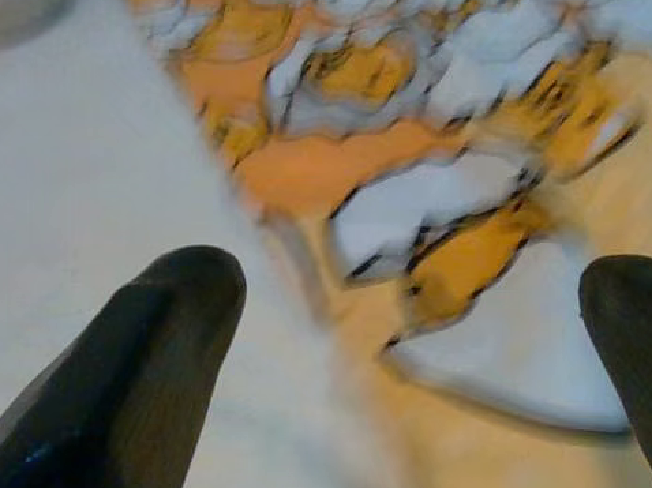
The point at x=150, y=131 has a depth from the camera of 0.557 meters.
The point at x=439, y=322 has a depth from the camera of 0.304 meters.
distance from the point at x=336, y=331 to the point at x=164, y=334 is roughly 0.255 meters
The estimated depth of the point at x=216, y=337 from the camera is 0.092 meters.
